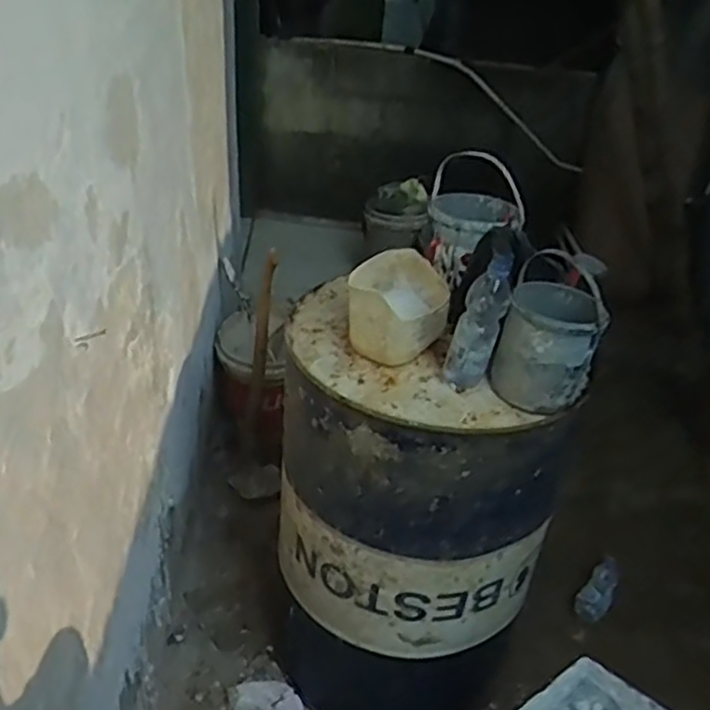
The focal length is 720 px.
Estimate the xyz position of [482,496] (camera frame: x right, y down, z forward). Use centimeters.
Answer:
(22.3, 24.7, 126.7)

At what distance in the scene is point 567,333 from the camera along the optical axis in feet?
3.855

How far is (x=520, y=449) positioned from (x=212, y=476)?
139.4 centimetres

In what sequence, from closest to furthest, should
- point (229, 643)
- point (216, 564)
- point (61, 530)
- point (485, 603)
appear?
point (61, 530)
point (485, 603)
point (229, 643)
point (216, 564)

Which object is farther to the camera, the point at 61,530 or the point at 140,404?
the point at 140,404

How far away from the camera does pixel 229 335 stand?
8.972ft

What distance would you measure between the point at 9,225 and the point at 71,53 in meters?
0.293

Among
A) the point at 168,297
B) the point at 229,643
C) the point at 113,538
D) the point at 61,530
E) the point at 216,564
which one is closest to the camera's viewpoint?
the point at 61,530

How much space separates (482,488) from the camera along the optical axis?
4.113 ft

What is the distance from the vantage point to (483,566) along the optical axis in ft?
4.629

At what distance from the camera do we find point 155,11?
1456 mm

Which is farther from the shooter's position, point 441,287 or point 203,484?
point 203,484

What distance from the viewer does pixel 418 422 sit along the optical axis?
118.0cm

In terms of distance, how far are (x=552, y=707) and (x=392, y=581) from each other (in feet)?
1.157

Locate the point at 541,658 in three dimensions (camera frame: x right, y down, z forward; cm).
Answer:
(51.8, 84.2, 200.3)

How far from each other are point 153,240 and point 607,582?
5.401 feet

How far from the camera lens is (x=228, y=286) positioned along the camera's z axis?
262.7 centimetres

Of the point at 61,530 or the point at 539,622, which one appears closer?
the point at 61,530

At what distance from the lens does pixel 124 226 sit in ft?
4.176

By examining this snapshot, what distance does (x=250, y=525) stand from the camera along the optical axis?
2.320 m

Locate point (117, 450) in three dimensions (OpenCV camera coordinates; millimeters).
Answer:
(-413, 167, 1252)

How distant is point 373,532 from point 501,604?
0.403 m

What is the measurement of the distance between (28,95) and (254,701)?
4.816 ft
